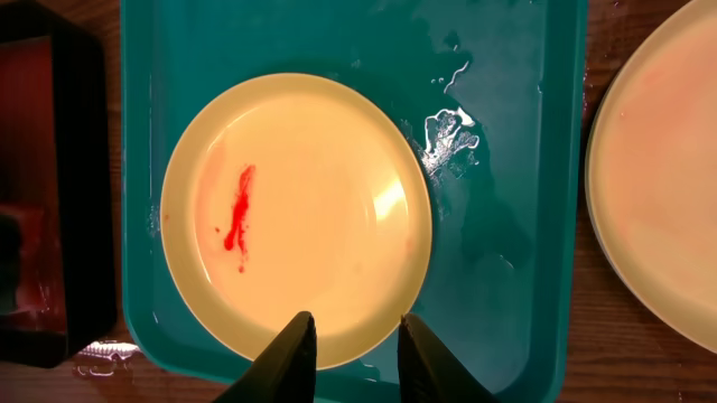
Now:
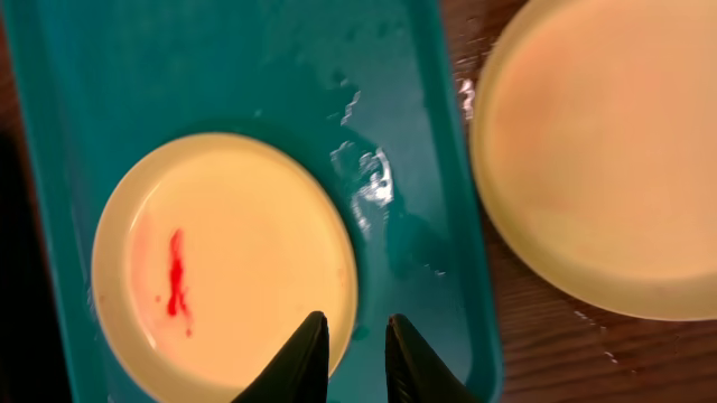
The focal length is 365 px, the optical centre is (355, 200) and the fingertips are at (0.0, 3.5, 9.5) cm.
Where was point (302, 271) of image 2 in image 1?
[369, 232]
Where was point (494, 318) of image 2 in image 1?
[566, 326]
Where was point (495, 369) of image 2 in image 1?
[553, 377]
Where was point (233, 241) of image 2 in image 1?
[304, 188]
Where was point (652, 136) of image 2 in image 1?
out of view
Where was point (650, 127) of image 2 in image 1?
out of view
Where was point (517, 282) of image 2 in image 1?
[594, 294]
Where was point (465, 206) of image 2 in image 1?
[563, 205]
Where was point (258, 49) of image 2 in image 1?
out of view
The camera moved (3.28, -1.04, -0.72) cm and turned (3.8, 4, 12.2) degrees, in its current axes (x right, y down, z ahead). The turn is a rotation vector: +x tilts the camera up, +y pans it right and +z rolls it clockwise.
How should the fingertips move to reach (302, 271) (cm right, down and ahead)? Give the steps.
In image 1: (369, 232)
Lens distortion: small
With the camera's turn undone = (369, 232) rotated by (-3.8, -4, -12.2) degrees = (353, 255)
Parallax in x = 353 − 302 = 51 px
Pixels from centre = 353 − 355 = -2 px
Depth = (focal length × move right − pixels from centre × move ahead) / parallax = (365 × 3.28 − (-2) × (-0.72)) / 51 = (1197.2 − 1.44) / 51 = 1195.76 / 51 = 23.4 cm
Right of the camera = (x − centre x) × depth / focal length = (302 − 355) × 23.4 / 365 = -3.4 cm
Down from the camera = (y − centre y) × depth / focal length = (271 − 200) × 23.4 / 365 = 4.6 cm
From the fingertips = (right, down, depth) − fingertips = (-3.4, 4.6, 23.4) − (0.0, 3.5, 9.5) = (-3.4, 1.1, 13.9) cm
Between the fingers? no
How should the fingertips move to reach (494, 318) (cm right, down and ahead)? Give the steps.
In image 1: (566, 326)
Lens distortion: small
With the camera's turn undone = (566, 326) rotated by (-3.8, -4, -12.2) degrees = (561, 304)
Parallax in x = 561 − 494 = 67 px
Pixels from centre = 561 − 355 = 206 px
Depth = (focal length × move right − pixels from centre × move ahead) / parallax = (365 × 3.28 − 206 × (-0.72)) / 67 = (1197.2 − (-148.32)) / 67 = 1345.52 / 67 = 20.1 cm
Right of the camera = (x − centre x) × depth / focal length = (494 − 355) × 20.1 / 365 = 7.7 cm
Down from the camera = (y − centre y) × depth / focal length = (318 − 200) × 20.1 / 365 = 6.5 cm
From the fingertips = (right, down, depth) − fingertips = (7.7, 6.5, 20.1) − (0.0, 3.5, 9.5) = (7.7, 3.0, 10.6) cm
Between the fingers? no
